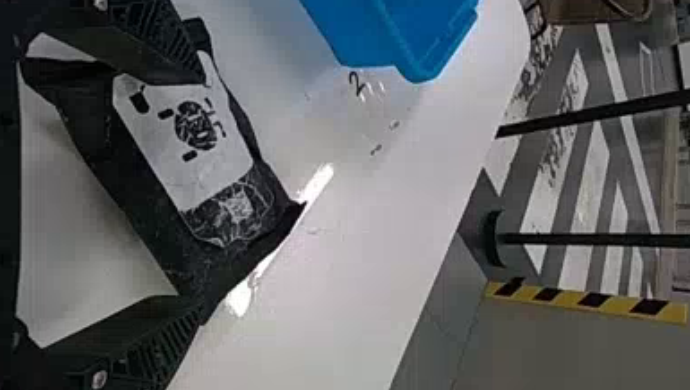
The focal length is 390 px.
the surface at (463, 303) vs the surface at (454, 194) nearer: the surface at (454, 194)
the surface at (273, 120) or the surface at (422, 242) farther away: the surface at (422, 242)
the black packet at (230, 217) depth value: 20 cm
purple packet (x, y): not in view
